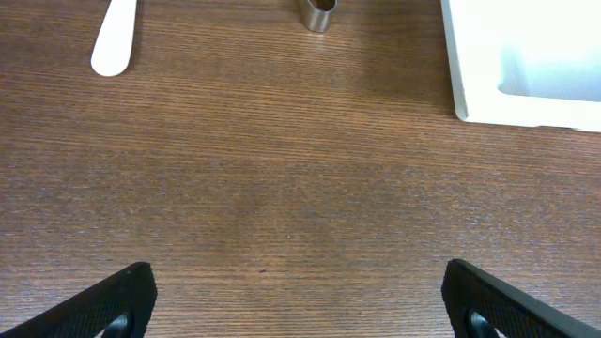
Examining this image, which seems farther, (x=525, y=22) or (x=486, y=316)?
(x=525, y=22)

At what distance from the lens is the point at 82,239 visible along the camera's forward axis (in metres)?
0.16

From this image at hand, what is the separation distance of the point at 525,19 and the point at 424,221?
180 millimetres

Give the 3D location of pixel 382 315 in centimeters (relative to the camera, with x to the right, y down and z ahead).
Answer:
(4.4, 7.9, 16.4)

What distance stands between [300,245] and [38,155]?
0.16m

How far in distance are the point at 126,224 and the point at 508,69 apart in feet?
0.88

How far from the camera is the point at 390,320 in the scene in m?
0.16

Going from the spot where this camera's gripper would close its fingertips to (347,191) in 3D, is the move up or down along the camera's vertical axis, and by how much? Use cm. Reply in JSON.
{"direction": "up", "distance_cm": 2.1}

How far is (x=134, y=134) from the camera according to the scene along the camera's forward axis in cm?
18.1

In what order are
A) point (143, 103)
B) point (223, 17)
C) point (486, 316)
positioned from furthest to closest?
point (223, 17) > point (143, 103) > point (486, 316)

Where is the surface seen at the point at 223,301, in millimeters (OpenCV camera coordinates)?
(-41, 69, 160)

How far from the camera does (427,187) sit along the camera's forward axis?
187 mm

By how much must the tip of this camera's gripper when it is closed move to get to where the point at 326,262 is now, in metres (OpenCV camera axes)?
(0.015, 0.018, 0.074)

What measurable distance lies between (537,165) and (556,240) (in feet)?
0.16

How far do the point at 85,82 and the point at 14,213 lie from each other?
0.09 m

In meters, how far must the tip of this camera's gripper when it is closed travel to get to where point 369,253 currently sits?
0.09

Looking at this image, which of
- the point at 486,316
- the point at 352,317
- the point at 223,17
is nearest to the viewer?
the point at 486,316

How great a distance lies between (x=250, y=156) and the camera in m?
0.18

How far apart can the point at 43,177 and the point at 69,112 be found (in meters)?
0.04

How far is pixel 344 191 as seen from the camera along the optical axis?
18.2 centimetres

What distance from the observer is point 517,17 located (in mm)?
228

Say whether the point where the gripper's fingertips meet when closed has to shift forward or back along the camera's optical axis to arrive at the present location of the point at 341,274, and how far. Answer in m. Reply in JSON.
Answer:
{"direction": "forward", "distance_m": 0.073}

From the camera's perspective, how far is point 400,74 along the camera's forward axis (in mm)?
209

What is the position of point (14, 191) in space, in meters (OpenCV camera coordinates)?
(-0.158, 0.012, 0.166)

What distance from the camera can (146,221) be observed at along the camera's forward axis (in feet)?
0.55

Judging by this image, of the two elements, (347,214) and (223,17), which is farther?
(223,17)
